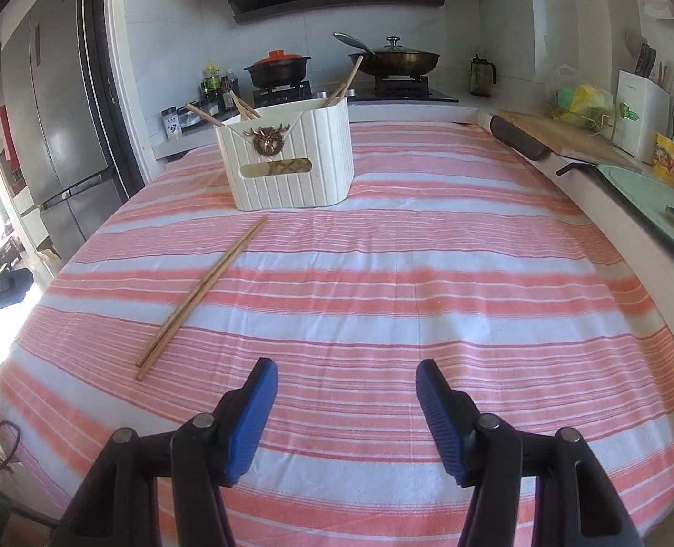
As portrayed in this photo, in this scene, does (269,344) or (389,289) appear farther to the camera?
(389,289)

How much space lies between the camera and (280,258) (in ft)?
0.96

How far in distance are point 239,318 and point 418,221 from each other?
214 mm

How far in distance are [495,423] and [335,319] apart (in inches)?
6.40

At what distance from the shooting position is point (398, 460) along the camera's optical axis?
0.442ft

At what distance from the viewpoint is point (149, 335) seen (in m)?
0.23

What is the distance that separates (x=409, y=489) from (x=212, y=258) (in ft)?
0.94

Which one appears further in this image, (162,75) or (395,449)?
(162,75)

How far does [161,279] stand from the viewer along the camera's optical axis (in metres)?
0.29

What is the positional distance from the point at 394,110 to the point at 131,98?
2.698 feet

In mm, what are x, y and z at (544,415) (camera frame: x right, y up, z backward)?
(131, -89, -134)

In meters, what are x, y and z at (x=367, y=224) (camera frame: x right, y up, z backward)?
(0.034, 0.055, -0.322)

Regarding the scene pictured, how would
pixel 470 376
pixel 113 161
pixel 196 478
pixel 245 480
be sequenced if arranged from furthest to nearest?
pixel 113 161
pixel 470 376
pixel 245 480
pixel 196 478

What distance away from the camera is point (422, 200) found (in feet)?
1.15

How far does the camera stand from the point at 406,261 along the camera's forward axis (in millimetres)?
265

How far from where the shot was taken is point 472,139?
575 millimetres

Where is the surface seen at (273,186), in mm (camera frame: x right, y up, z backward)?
(-81, 111, -354)

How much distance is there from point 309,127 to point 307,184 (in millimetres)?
72

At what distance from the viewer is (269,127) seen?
0.30 m

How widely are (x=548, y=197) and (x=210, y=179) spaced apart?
0.58 m

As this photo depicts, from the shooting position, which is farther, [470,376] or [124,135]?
[124,135]

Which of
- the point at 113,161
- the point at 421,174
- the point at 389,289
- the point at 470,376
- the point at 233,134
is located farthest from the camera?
the point at 113,161

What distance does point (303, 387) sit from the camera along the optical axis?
0.589 ft
